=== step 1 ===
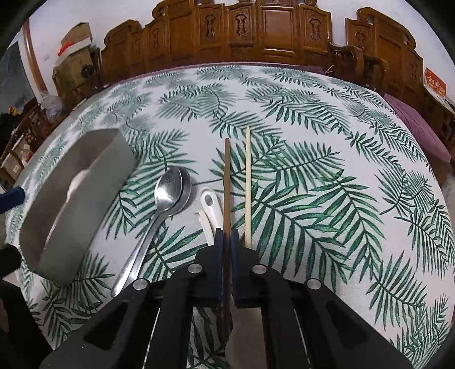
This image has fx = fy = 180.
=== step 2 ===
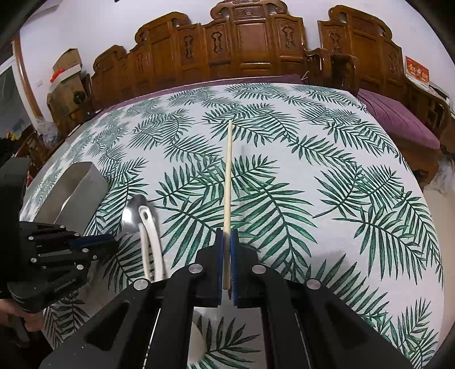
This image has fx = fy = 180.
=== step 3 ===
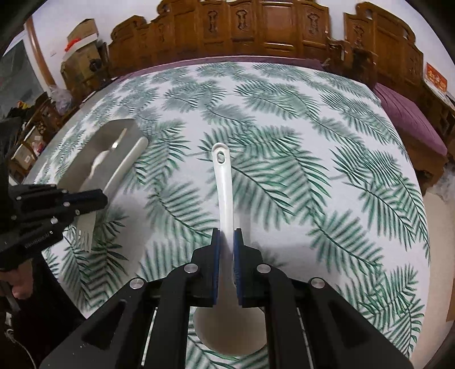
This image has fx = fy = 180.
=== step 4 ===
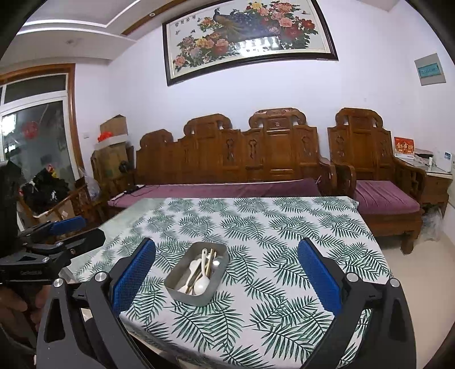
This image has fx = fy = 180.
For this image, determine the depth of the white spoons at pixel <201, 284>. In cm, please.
40
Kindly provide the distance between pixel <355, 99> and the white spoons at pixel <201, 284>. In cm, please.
181
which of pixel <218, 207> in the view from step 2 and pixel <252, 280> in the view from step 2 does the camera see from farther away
pixel <218, 207> in the view from step 2
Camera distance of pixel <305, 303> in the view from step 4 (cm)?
33
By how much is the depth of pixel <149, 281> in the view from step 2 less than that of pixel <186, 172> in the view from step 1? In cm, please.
10
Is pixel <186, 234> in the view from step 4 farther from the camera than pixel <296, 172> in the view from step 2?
Yes.
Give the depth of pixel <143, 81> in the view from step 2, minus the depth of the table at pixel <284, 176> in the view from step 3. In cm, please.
95
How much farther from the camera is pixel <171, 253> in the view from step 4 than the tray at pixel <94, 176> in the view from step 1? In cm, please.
44
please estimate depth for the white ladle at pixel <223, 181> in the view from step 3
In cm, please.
14
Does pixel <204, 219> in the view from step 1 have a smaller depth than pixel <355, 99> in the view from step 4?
Yes.
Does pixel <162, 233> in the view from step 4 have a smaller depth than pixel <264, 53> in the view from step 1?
Yes.
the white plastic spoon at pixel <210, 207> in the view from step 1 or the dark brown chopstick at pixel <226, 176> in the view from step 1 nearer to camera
white plastic spoon
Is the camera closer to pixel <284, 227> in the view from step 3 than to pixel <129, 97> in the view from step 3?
Yes.
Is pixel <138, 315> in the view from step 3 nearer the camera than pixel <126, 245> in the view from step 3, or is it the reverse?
pixel <138, 315> in the view from step 3
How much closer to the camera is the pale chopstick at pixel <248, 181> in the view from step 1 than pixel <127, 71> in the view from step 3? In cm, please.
111
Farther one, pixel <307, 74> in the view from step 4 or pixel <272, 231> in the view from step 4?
pixel <307, 74> in the view from step 4
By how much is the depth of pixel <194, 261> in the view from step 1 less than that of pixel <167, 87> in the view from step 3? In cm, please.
37
